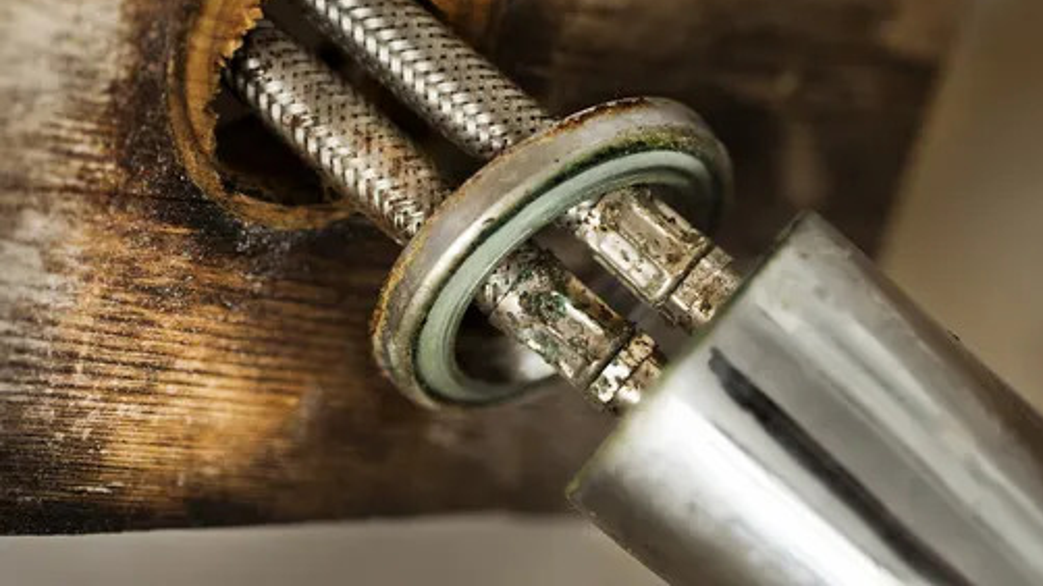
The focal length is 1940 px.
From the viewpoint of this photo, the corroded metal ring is 224 mm away.
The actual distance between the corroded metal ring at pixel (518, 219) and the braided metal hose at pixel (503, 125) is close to 17 mm.
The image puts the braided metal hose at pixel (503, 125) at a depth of 237 mm.
